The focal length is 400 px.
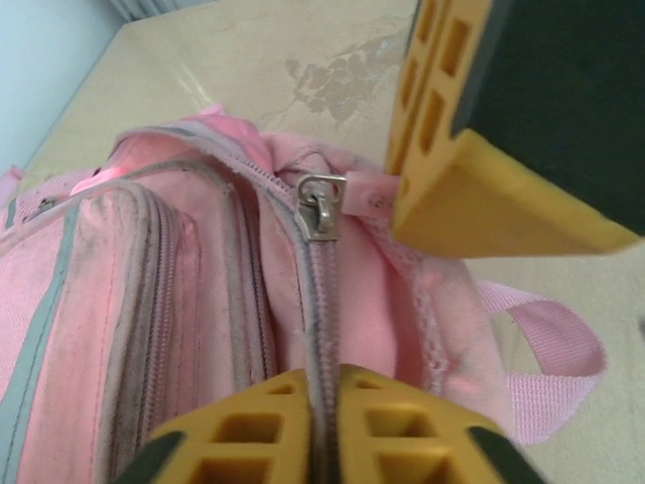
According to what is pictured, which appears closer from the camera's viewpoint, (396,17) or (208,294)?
(208,294)

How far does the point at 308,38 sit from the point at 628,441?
396 mm

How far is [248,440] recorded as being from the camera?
0.073 meters

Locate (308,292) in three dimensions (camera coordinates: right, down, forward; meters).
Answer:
(-0.002, 0.011, 0.083)

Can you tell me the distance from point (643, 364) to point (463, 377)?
0.140m

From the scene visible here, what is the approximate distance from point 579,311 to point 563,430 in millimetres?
58

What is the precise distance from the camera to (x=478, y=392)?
0.094 meters

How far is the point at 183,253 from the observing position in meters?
0.134

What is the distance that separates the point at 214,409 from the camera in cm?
7.2

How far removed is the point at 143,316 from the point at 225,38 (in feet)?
1.407

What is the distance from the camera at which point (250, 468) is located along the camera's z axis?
60mm

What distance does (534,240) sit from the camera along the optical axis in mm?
62

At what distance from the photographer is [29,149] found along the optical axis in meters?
0.535

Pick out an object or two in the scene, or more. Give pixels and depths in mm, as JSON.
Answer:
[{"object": "metal slider", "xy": [321, 204], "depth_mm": 87}]

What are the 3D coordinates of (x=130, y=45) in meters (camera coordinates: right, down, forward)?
(-0.259, -0.269, 0.538)

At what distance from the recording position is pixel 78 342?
0.402 ft

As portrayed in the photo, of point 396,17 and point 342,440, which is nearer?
point 342,440

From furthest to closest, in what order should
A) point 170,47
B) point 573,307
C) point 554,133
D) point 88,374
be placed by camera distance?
point 170,47, point 573,307, point 88,374, point 554,133
